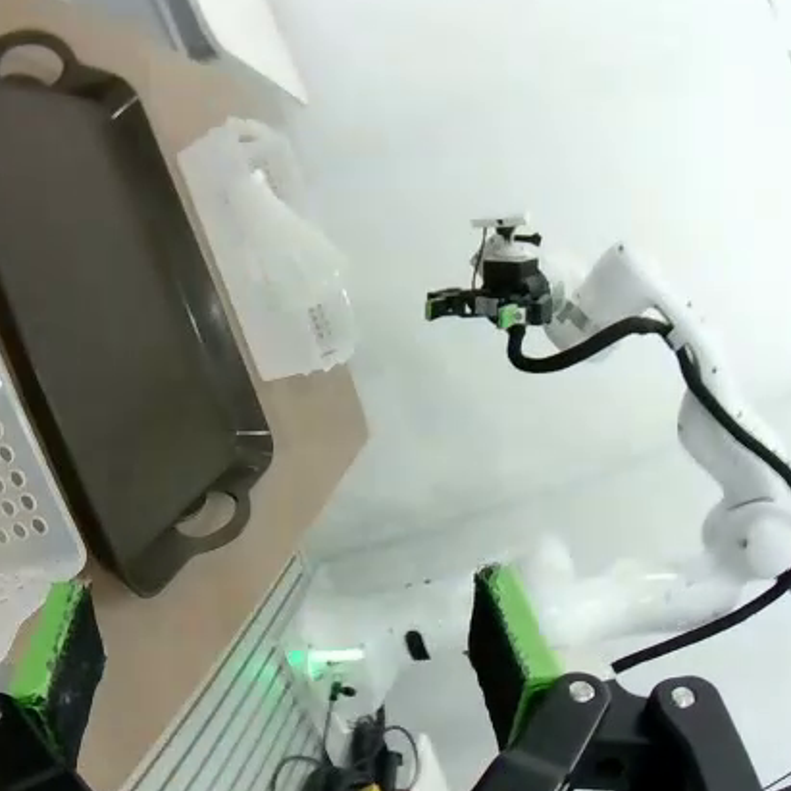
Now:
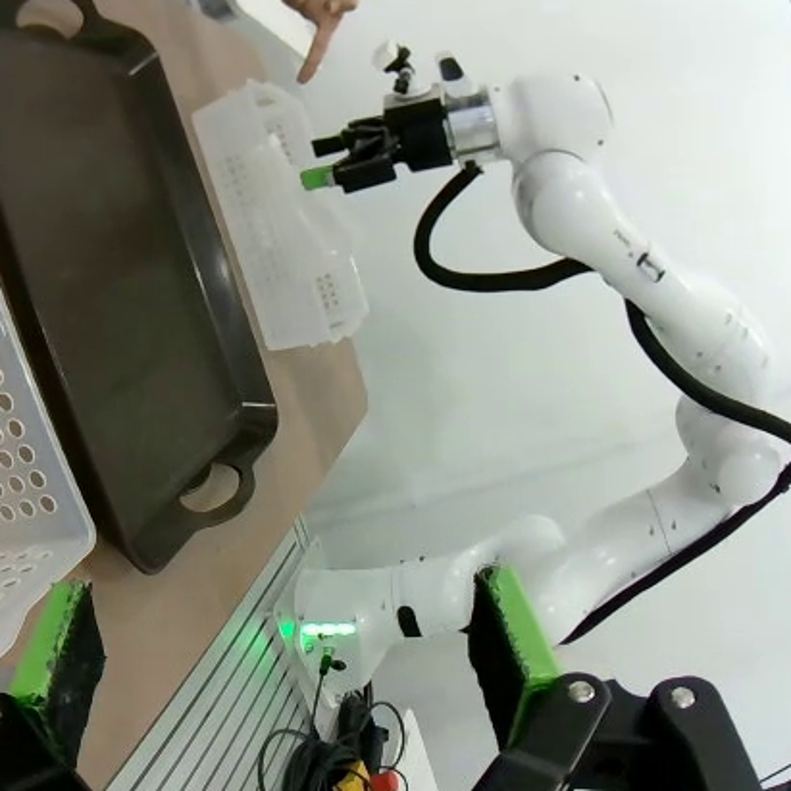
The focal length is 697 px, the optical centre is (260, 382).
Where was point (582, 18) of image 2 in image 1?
[560, 36]
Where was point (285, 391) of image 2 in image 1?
[280, 420]
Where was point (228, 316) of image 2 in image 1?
[217, 348]
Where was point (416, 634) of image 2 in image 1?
[425, 657]
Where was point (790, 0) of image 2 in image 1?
[768, 1]
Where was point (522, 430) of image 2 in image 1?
[526, 450]
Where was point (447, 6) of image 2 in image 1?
[427, 34]
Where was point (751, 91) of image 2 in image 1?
[732, 96]
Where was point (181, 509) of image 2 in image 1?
[178, 534]
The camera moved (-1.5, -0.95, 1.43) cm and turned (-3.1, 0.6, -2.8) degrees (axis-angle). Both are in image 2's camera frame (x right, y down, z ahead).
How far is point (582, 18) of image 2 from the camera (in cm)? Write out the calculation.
In image 1: (560, 36)
Lens distortion: too large to triangulate
Estimated depth ≈ 135.5 cm
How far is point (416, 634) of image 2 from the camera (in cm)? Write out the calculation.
In image 1: (425, 657)
Lens distortion: too large to triangulate
Estimated depth ≈ 98.0 cm
